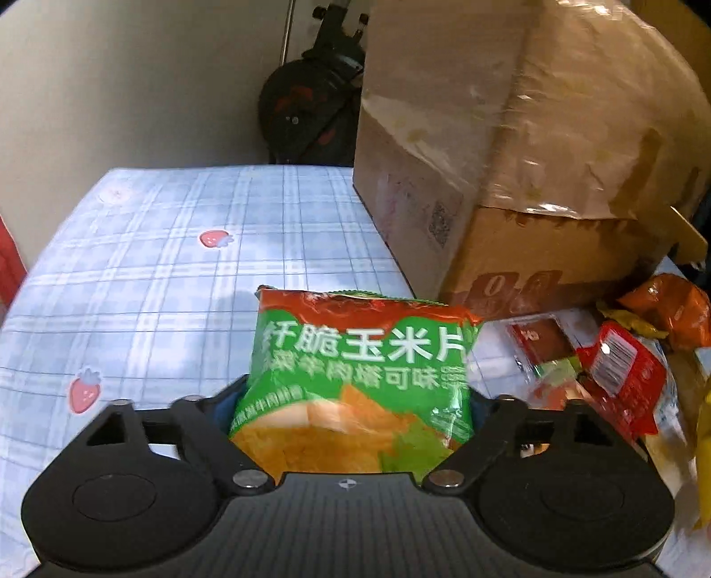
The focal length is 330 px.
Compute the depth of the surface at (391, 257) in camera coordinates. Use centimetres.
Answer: 23.7
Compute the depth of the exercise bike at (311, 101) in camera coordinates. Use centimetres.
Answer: 101.1
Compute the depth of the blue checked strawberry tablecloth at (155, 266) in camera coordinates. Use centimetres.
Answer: 20.1
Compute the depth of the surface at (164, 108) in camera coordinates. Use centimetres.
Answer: 83.8
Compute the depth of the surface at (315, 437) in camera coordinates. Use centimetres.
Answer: 8.9
